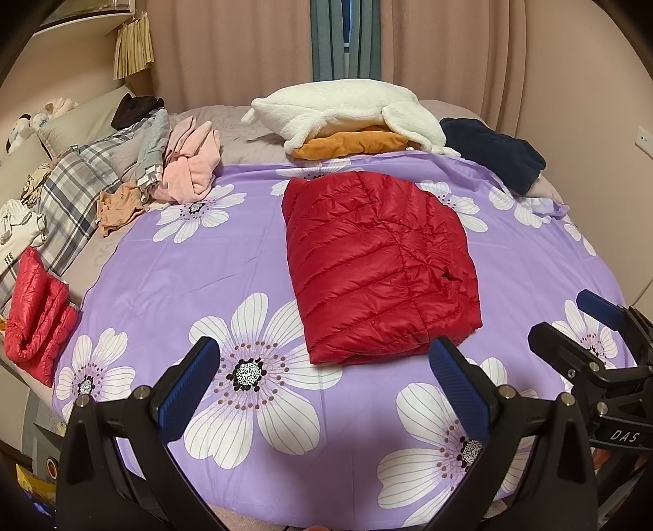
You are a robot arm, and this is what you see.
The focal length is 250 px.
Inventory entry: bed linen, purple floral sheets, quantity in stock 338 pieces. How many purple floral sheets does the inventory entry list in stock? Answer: 338 pieces
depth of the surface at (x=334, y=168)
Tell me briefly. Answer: The camera is 22.4 in from the surface at (x=334, y=168).
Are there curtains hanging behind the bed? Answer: Yes, there are.
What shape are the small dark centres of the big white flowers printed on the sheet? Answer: Round
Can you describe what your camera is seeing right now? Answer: Black robot arms reach toward a bed covered with a purple floral sheet, with a folded red quilted item in the middle and assorted clothes and fabrics piled around the edges.
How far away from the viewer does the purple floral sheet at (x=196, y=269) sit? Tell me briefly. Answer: Estimated at 15.9 in.
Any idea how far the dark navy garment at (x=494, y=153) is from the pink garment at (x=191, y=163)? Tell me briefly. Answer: That's roughly 31.4 in.
